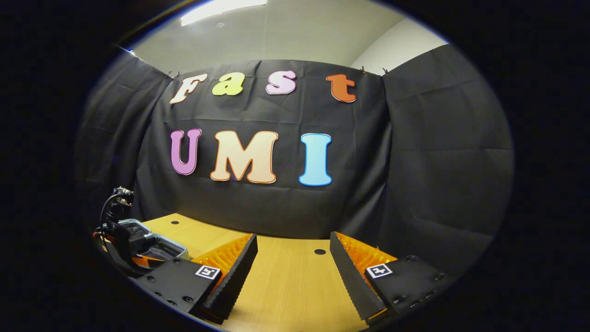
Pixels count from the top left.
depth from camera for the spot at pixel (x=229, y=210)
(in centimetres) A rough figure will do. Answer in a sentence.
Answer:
The distance between the lens and the spot at pixel (x=229, y=210) is 73 cm.
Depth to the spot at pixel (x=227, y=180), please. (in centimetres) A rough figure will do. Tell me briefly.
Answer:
The depth of the spot at pixel (x=227, y=180) is 73 cm.
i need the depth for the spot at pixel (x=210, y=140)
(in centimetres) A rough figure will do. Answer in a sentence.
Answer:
Relative to the camera, the spot at pixel (x=210, y=140) sits at a depth of 73 cm.
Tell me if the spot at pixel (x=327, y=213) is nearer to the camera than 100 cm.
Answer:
Yes
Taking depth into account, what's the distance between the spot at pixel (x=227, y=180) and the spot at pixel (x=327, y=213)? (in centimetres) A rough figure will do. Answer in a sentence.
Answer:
The straight-line distance between the spot at pixel (x=227, y=180) and the spot at pixel (x=327, y=213) is 57 cm.
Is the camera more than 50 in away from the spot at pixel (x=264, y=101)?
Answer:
No
